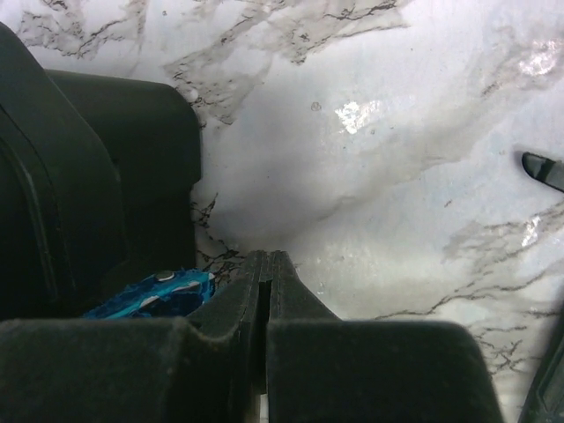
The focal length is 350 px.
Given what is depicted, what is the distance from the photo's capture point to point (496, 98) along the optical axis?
13.1cm

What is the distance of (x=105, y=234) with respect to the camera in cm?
9.6

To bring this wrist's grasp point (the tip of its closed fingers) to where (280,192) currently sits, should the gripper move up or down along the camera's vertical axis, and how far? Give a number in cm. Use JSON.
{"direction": "up", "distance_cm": 3.0}

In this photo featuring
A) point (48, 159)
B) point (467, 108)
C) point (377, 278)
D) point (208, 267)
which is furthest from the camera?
point (208, 267)

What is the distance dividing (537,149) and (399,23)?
0.237 feet

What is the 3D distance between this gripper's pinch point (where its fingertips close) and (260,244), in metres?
0.042

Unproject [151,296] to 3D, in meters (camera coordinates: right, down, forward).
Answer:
(-0.041, 0.026, 0.107)

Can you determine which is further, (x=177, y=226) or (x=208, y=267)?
(x=208, y=267)

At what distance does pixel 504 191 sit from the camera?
14.0 centimetres

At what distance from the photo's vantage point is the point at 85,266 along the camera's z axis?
0.299ft

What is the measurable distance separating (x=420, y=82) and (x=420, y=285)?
0.092m

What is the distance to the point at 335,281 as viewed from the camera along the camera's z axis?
0.181 meters

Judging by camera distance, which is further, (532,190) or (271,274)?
(532,190)

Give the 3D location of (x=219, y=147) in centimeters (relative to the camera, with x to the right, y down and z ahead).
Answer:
(-3.4, -3.4, 18.1)

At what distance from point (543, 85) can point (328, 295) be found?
130 millimetres

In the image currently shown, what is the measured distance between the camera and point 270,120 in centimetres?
16.7

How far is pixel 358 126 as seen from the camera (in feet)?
0.502

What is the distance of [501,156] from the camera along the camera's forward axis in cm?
13.6

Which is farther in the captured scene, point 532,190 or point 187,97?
point 187,97

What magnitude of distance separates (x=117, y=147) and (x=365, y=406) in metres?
0.122

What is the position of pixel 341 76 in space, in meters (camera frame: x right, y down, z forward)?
(0.025, -0.059, 0.149)

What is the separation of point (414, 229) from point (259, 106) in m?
0.093

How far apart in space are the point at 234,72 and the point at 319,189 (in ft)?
0.227

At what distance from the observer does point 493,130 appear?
0.135 meters

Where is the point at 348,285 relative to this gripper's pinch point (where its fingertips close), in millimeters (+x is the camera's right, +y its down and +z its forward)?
(39, 17, 30)

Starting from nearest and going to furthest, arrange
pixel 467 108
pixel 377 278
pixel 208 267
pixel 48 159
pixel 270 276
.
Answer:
pixel 48 159
pixel 270 276
pixel 467 108
pixel 377 278
pixel 208 267

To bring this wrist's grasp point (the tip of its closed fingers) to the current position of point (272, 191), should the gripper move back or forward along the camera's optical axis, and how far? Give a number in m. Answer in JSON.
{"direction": "forward", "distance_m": 0.029}
